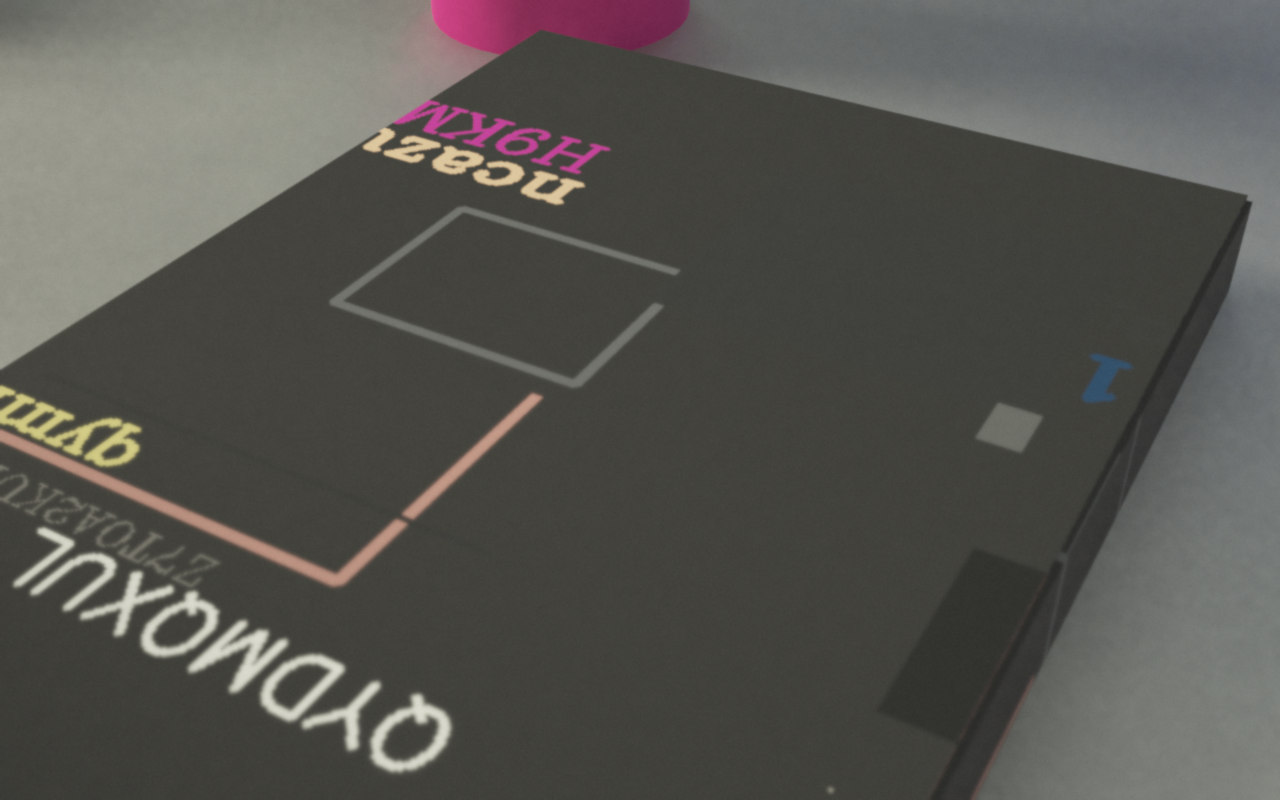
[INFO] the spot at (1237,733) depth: 0.186m
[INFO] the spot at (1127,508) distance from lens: 0.221m
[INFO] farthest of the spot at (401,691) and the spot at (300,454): the spot at (300,454)
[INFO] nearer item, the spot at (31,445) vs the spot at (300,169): the spot at (31,445)
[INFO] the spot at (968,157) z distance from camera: 0.268m
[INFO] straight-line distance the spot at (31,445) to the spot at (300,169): 0.116m
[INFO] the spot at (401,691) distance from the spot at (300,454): 0.046m
